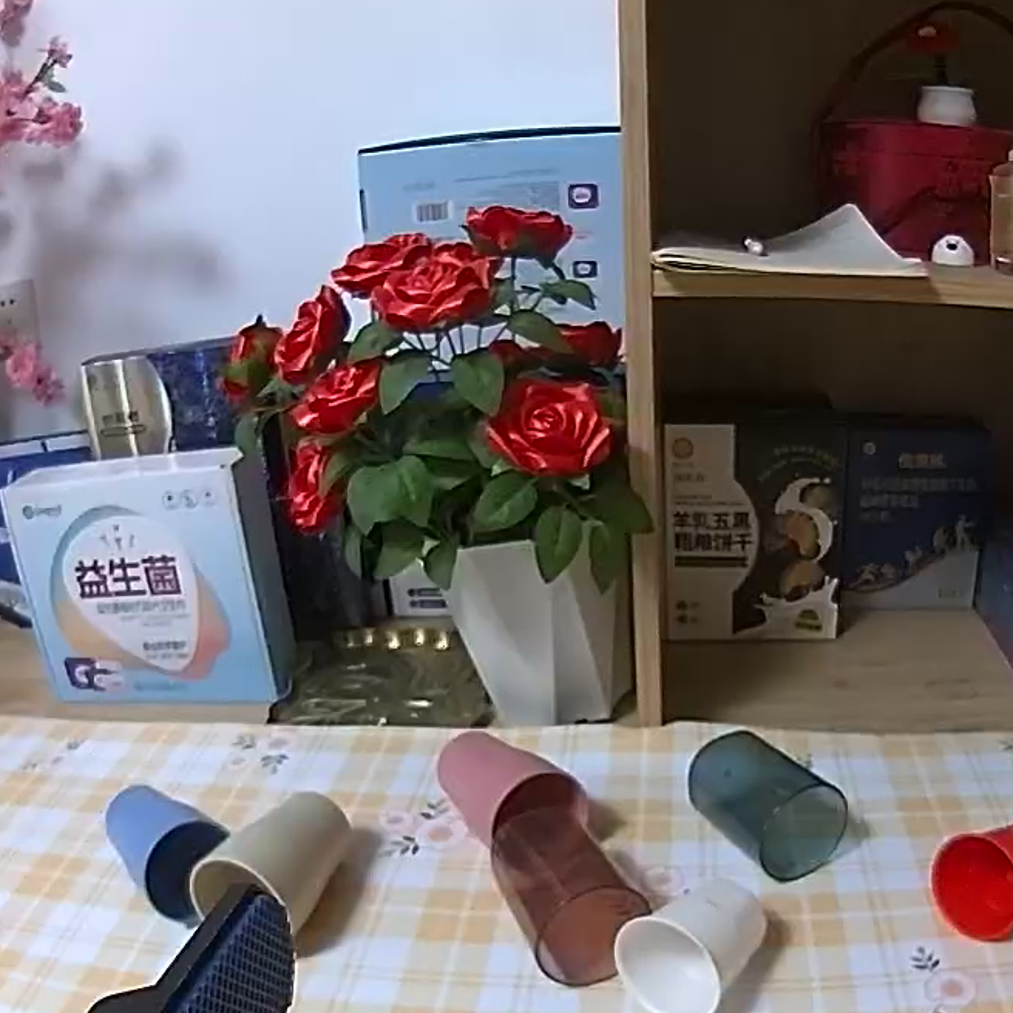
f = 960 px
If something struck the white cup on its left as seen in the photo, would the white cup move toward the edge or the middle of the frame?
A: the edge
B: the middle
A
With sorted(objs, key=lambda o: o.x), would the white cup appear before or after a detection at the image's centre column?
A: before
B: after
B
